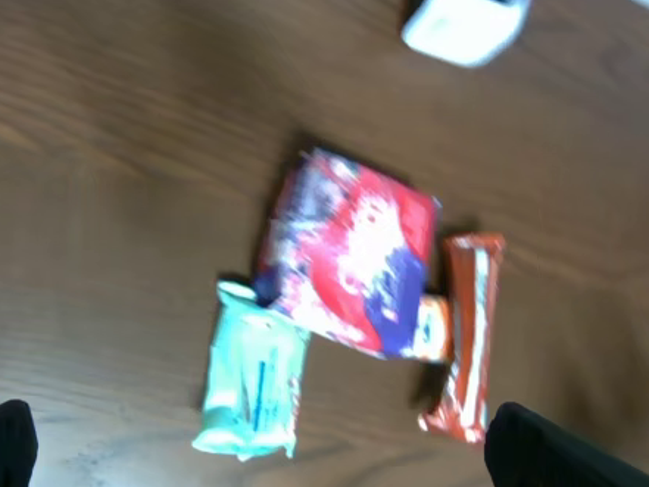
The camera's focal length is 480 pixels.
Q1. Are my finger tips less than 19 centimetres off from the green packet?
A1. no

